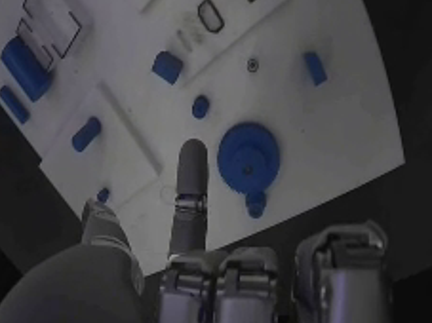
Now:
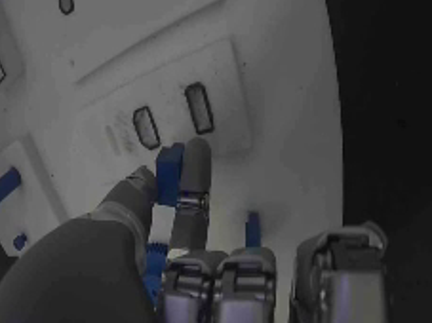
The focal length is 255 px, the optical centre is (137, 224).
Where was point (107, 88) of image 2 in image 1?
[171, 3]
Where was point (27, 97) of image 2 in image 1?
[98, 47]
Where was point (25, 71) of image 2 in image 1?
[94, 24]
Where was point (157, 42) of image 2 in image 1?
out of view
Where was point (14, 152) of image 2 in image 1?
[91, 102]
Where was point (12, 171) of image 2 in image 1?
[91, 120]
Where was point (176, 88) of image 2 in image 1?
out of view
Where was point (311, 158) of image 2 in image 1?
out of view
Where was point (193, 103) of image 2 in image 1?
out of view
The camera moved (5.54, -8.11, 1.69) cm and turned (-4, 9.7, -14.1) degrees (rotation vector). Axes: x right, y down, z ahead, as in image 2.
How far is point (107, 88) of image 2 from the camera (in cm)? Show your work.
In image 1: (171, 3)
Lens distortion: too large to triangulate
Depth by eye ≈ 16.3 cm
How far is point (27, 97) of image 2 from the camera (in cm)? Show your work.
In image 1: (98, 47)
Lens distortion: too large to triangulate
Depth by eye ≈ 19.7 cm
